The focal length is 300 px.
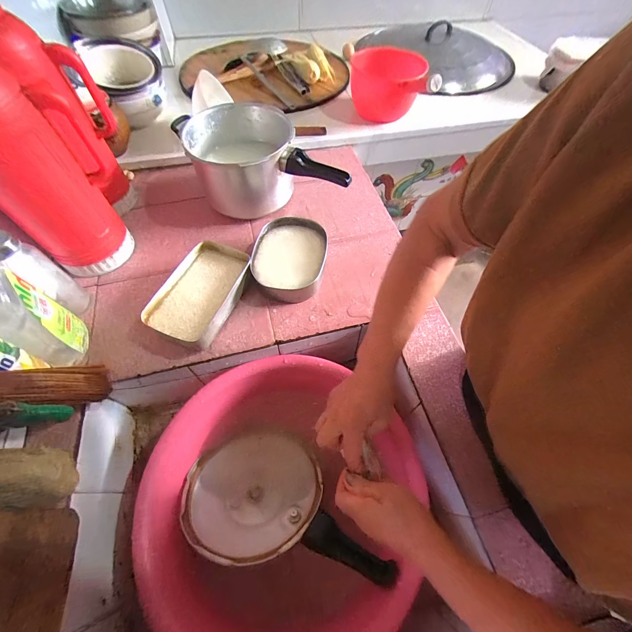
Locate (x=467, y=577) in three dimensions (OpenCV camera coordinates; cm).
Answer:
(13.3, 23.0, 26.2)

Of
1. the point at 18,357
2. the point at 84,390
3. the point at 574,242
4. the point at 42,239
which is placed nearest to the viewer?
the point at 574,242

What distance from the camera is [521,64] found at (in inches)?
55.99

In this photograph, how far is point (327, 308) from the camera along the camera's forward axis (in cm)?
53.6

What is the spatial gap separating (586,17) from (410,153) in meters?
1.348

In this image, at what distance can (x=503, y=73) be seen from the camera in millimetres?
968

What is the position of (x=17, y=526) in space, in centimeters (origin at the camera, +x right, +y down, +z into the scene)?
(-29.8, 21.0, 29.7)

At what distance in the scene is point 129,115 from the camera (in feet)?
2.369

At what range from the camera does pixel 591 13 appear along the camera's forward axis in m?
1.313

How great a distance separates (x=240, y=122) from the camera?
64.0 cm

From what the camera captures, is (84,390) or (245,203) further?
(245,203)

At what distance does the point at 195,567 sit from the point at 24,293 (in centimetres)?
44.9

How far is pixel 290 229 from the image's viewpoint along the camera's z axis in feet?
1.903

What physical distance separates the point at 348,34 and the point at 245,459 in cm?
163.3

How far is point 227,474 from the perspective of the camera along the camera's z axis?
0.526 m

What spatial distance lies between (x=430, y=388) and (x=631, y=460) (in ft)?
0.934

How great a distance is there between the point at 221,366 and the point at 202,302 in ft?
0.379

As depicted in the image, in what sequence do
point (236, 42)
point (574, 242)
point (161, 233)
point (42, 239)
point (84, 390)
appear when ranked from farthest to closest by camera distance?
point (236, 42), point (161, 233), point (42, 239), point (84, 390), point (574, 242)

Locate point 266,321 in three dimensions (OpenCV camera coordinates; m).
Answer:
(-0.087, 0.010, 0.525)

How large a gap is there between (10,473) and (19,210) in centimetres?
36.5

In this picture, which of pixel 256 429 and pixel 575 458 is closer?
pixel 575 458

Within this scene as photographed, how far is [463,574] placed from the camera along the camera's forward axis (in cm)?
26.3

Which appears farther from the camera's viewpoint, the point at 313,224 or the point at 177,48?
the point at 177,48
